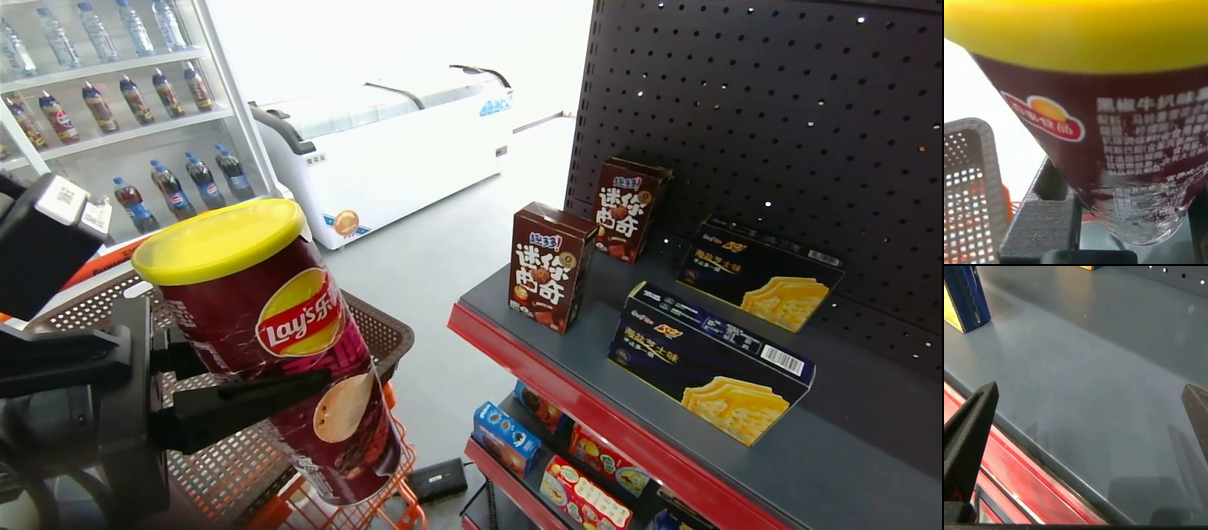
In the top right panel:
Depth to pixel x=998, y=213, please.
Its depth is about 333 mm.
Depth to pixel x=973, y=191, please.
Its depth is about 424 mm.
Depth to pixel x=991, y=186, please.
Its depth is about 348 mm.
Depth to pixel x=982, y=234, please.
Its depth is about 395 mm.
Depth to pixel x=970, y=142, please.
Its depth is about 408 mm.
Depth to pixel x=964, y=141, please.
Its depth is about 405 mm.
